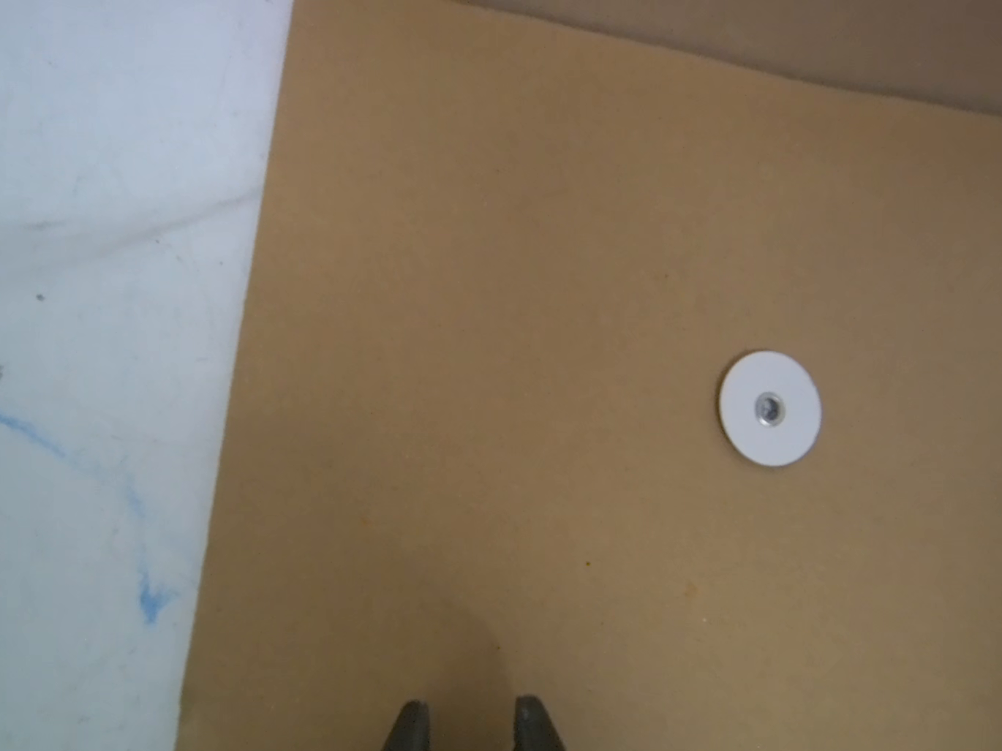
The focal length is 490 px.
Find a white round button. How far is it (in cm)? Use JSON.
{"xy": [771, 409], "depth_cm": 11.2}
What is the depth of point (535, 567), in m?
0.099
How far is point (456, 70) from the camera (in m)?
0.112
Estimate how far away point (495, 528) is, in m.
0.099
